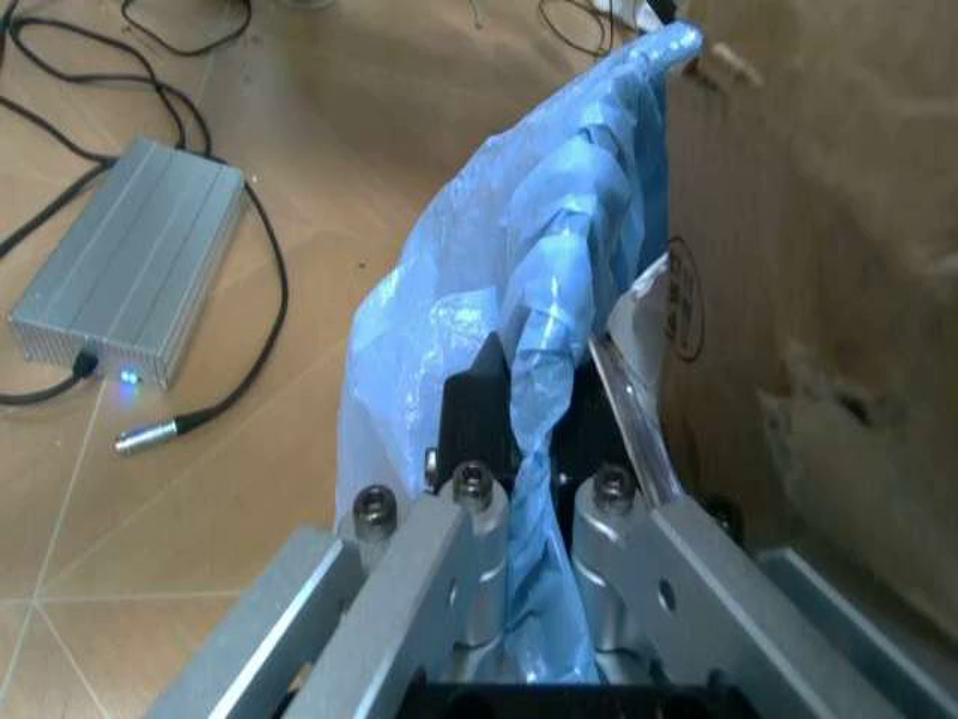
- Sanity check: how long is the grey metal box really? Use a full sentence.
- From one end to the other, the grey metal box is roughly 242 mm.
